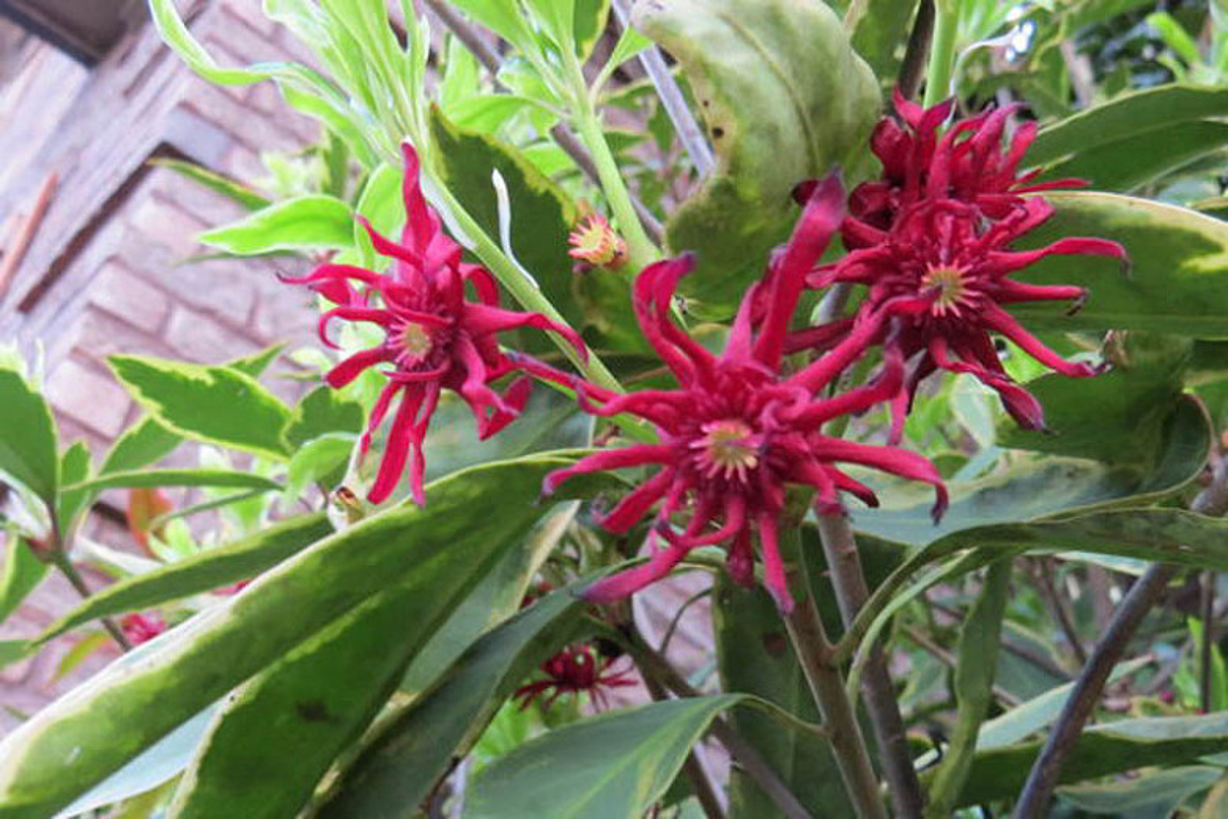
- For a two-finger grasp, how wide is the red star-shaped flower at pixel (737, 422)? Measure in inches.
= 2.0
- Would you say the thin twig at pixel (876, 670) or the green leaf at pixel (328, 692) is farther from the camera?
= thin twig
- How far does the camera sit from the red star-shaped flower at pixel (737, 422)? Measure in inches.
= 9.0
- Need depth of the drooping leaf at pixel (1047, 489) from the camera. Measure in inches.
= 11.9
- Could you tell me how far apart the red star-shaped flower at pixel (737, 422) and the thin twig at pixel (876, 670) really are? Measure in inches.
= 3.2
